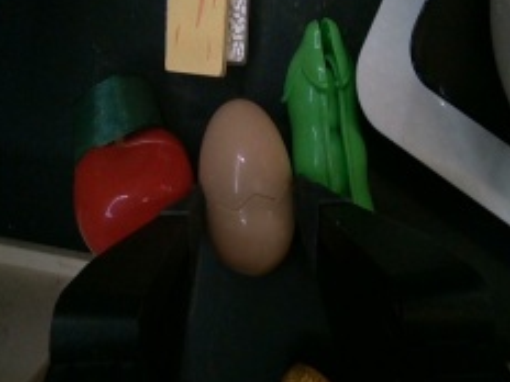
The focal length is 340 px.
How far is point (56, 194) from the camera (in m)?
0.203
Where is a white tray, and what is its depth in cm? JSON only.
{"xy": [423, 47], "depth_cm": 14.1}
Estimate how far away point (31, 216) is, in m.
0.206
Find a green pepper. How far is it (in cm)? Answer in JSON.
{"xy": [328, 113], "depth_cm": 15.2}
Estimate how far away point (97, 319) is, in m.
0.072
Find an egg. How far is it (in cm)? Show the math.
Position in the image: (245, 185)
Edge pixels: (201, 189), (291, 185)
Span in pixels = √((291 − 201)² + (189 − 185)²) = 90 px
Real span ≈ 3.8 cm
Distance from the camera = focal length × real span ÷ span in pixels = 340 × 3.8 ÷ 90 = 14.4 cm
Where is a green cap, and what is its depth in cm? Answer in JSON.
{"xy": [117, 110], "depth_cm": 15.9}
